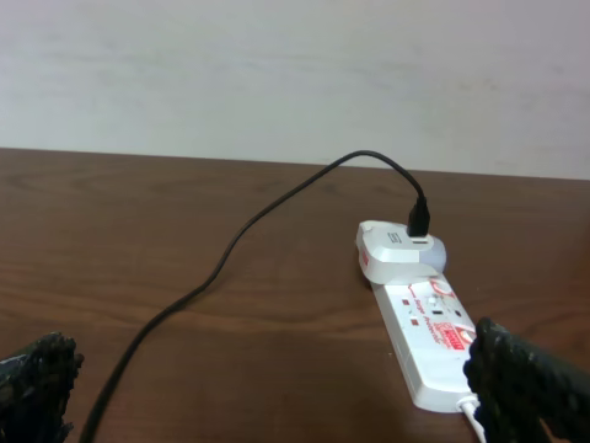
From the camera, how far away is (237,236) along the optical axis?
1.291 feet

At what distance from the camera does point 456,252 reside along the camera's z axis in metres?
0.451

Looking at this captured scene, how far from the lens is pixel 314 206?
0.513 m

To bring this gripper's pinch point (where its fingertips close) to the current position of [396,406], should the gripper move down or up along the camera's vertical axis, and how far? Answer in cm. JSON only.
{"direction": "down", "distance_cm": 9.2}

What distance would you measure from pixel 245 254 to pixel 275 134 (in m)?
0.250

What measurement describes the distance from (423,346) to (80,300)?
281mm

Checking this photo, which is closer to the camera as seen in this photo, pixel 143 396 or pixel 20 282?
pixel 143 396

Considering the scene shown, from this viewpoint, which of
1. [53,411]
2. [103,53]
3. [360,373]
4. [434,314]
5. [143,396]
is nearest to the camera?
[53,411]

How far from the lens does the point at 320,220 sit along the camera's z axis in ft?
1.586

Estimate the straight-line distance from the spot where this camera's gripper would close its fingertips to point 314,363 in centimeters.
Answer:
22.0

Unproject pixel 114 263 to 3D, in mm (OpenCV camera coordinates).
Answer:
(-177, 42, 377)

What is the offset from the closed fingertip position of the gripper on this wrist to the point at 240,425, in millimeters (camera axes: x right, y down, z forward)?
(-27, 97, 159)

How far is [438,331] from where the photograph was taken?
1.014 feet

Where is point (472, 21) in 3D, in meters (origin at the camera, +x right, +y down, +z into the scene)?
(0.231, -0.261, 0.538)

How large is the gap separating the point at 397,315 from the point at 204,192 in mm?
301

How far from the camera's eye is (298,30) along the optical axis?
526mm

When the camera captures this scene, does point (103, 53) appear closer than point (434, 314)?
No

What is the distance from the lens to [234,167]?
595mm

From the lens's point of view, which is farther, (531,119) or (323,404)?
(531,119)

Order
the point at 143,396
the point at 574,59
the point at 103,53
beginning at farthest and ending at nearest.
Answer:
the point at 574,59
the point at 103,53
the point at 143,396

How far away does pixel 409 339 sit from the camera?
301 mm

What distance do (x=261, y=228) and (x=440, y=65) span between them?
1.124ft

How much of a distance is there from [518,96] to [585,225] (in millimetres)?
199

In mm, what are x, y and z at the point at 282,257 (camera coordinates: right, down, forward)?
(-14, 37, 413)

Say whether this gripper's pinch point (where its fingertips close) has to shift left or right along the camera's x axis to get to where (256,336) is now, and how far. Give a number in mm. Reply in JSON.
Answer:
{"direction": "left", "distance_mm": 23}

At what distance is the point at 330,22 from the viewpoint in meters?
0.525

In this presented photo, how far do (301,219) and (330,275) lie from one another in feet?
0.339
